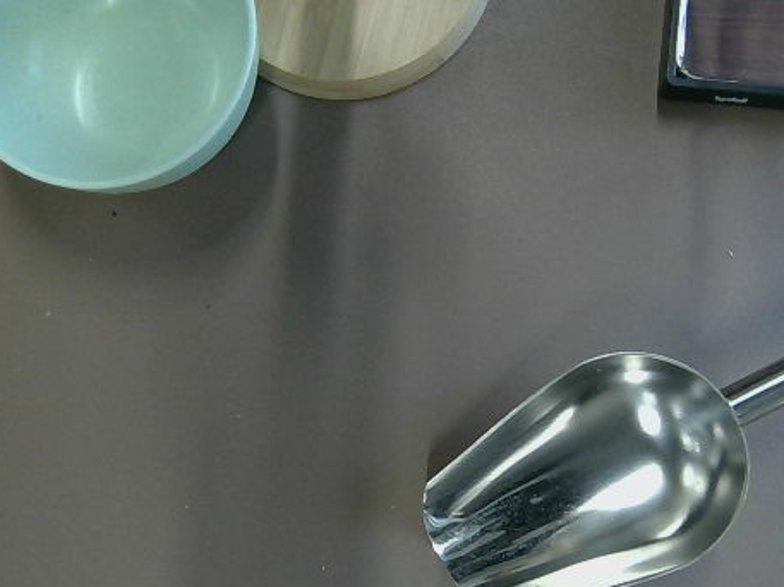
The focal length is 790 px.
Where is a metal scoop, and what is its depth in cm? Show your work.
Position in the image: (591, 481)
Edge pixels: (664, 357), (721, 535)
Span in the image = √((721 − 664)² + (535 − 357)²) = 187 px
Real span ≈ 8.0 cm
Depth = focal length × real span / span in the image = 790 × 8.0 / 187 = 33.8 cm
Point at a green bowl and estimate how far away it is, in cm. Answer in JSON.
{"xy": [91, 67], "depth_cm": 38.3}
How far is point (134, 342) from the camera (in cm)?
38.5
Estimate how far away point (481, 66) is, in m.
0.39
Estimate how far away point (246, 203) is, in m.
0.39
